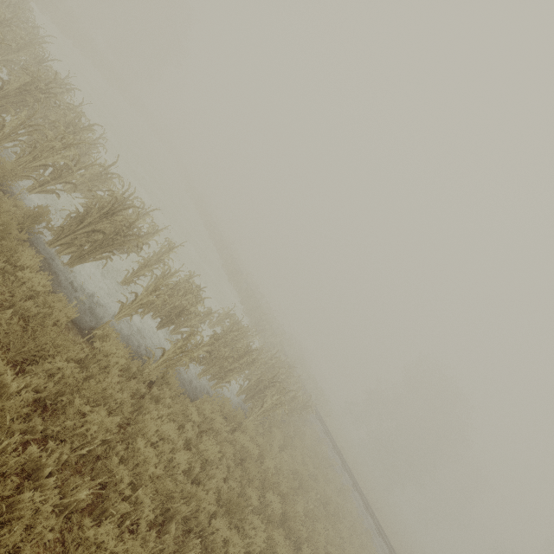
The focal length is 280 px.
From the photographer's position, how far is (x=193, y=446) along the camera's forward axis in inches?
247

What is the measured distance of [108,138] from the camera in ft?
64.5

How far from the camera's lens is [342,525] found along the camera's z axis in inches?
466

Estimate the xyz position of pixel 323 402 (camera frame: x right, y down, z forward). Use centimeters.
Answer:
(458, 1238, 2742)

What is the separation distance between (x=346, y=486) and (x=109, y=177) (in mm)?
19609

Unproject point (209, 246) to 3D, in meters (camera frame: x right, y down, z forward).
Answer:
(-8.16, -3.69, 33.28)

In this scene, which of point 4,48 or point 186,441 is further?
point 4,48

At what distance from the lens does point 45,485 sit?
125 inches

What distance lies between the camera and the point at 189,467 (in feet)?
18.8

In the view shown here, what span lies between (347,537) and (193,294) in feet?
40.7

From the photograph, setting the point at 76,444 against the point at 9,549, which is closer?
the point at 9,549

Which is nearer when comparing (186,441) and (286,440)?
(186,441)

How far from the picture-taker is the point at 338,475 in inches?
640

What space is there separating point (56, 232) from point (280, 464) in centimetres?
1012

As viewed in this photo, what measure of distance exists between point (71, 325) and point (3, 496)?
10.2ft

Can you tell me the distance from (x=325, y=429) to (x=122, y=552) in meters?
20.7

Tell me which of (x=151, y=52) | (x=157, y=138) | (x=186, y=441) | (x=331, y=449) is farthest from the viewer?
(x=157, y=138)

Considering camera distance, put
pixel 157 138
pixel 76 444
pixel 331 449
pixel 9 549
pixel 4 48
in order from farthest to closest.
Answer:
pixel 157 138
pixel 331 449
pixel 4 48
pixel 76 444
pixel 9 549

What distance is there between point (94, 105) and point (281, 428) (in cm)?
2684
